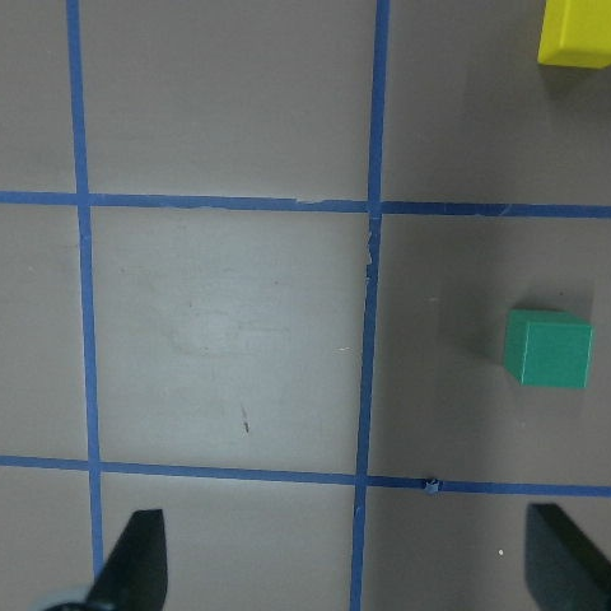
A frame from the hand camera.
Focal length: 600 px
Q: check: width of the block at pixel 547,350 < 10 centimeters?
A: Yep
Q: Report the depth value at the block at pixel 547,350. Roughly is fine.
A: It's about 43 centimeters away.
